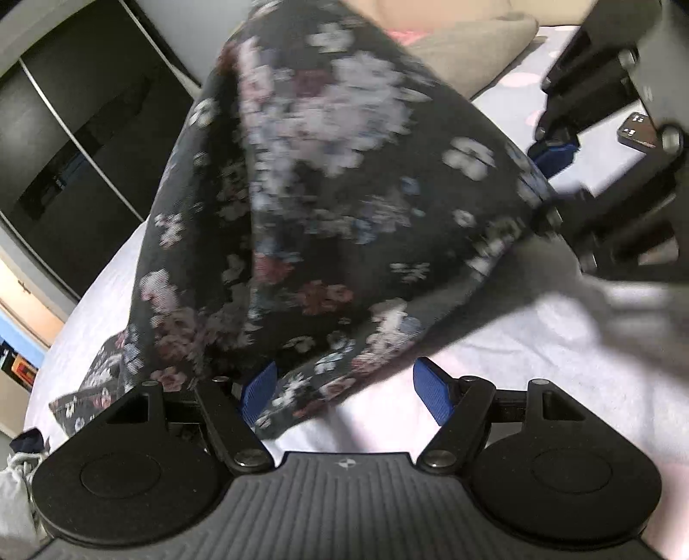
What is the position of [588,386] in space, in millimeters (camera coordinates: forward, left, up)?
(107, -106, -44)

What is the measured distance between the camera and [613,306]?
12.0 cm

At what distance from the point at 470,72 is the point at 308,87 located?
1.281ft

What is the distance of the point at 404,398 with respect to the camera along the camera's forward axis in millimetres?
153

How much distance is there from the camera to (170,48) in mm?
1779

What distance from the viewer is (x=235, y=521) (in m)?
0.041

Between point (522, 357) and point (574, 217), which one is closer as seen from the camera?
point (574, 217)

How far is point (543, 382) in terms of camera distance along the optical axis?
8.8 cm

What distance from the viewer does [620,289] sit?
0.401 ft

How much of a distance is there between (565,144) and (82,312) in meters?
1.401

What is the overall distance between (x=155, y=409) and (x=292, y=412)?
104mm

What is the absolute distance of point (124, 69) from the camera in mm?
1584

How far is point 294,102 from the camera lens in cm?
9.8

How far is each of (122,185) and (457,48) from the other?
2383 millimetres

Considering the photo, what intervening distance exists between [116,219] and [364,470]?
255.8cm

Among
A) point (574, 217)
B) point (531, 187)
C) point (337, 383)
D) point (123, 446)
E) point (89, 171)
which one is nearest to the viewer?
point (123, 446)

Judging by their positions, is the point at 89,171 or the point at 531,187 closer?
the point at 531,187

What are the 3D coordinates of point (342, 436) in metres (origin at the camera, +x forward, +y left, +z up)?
(0.156, 0.003, -0.079)

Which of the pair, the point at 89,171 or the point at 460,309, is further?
the point at 89,171

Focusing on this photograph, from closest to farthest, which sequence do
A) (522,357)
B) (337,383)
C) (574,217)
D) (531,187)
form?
(574,217), (531,187), (522,357), (337,383)

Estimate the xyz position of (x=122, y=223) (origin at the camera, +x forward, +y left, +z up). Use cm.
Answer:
(192.2, 166.5, 46.8)

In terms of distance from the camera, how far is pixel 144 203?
6.573ft
